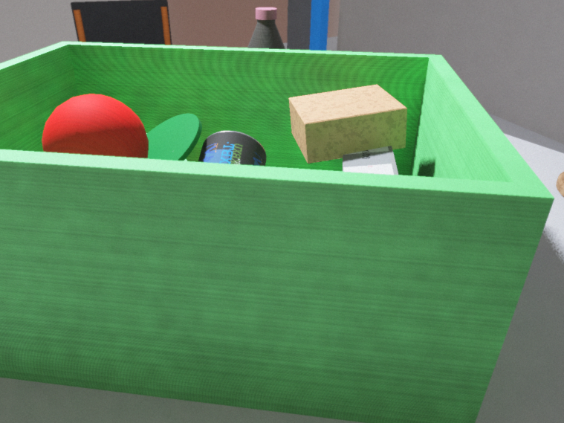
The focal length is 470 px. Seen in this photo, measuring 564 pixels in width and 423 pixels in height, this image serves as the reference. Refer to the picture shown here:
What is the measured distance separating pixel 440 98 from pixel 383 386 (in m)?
0.24

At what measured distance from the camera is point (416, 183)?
0.22m

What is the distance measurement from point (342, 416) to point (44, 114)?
0.39 metres

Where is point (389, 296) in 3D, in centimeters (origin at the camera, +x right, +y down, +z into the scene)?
(5.7, 4.5, 24.7)

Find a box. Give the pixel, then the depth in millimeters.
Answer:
[347,122], 382 millimeters

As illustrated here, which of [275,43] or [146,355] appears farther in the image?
[275,43]

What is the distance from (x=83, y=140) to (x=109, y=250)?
91mm

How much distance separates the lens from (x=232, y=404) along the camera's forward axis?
308mm

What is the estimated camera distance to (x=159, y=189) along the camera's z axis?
0.23 m

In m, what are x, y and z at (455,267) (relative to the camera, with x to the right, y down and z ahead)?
(0.086, 0.028, 0.232)

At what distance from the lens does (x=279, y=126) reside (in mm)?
509

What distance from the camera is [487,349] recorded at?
0.26 meters

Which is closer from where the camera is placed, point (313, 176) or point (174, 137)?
point (313, 176)

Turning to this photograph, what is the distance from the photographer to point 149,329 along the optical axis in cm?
28.2

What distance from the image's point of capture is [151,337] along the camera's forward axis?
28.5cm

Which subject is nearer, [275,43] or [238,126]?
[238,126]

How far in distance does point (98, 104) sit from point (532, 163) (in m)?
0.59

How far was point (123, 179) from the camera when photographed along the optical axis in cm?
23.1
